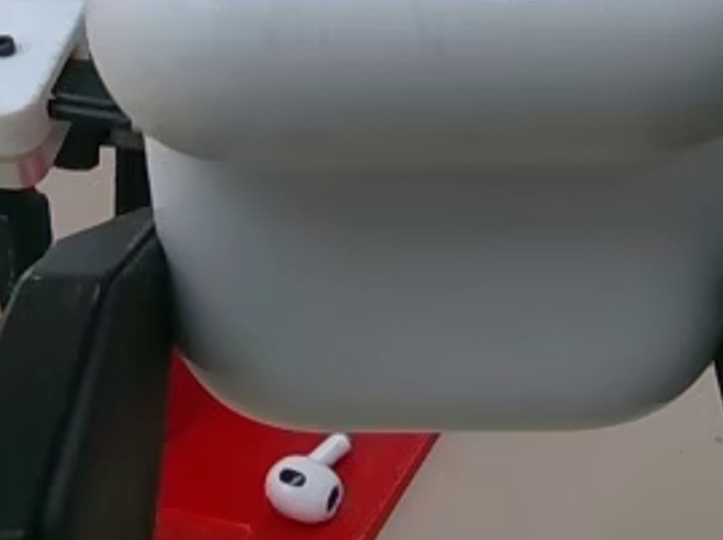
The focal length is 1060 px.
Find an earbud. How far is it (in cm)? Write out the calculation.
Location: (302, 487)
Edge pixels: (273, 470), (339, 481)
Size in the image = √((339 − 273)² + (481 − 470)²) = 67 px
Real size ≈ 1.6 cm
Depth = focal length × real size ÷ size in the image = 1060 × 1.6 ÷ 67 = 25.3 cm
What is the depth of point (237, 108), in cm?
7.5
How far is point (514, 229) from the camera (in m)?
0.085
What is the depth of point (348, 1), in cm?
7.2
